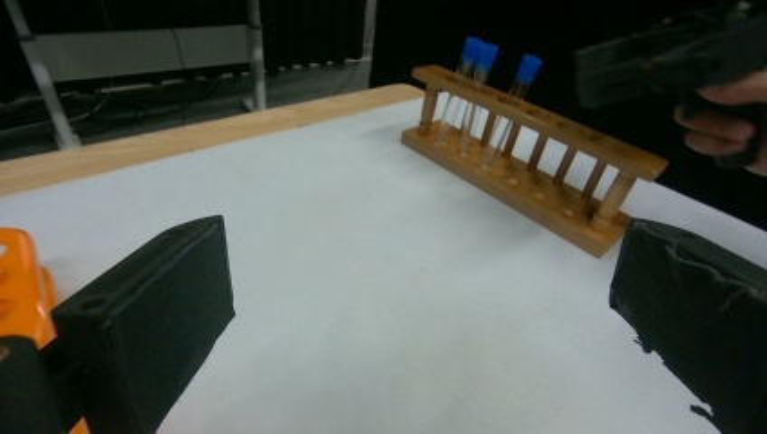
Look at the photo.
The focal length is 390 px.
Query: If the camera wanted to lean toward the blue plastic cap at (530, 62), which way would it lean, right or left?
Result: Right
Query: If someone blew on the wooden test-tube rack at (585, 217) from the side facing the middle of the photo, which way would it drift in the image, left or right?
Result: Right
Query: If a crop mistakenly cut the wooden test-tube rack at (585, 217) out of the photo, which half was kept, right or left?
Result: Left
